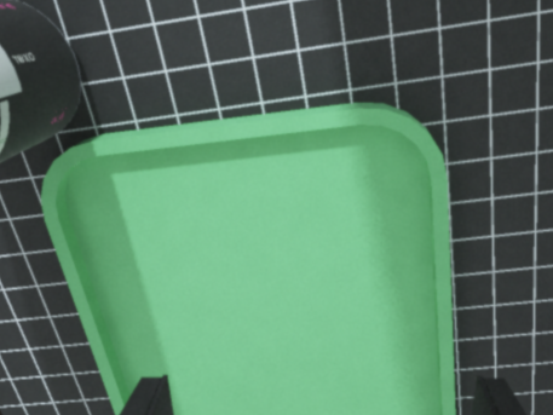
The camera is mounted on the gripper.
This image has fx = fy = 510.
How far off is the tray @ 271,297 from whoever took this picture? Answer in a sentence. Its depth is about 22.4cm.
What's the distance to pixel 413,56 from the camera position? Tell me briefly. Roughly 18.1cm from the viewpoint.
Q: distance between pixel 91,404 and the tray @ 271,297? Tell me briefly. Looks like 11.7cm.
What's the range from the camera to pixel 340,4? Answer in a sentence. It's roughly 17.7cm from the lens.
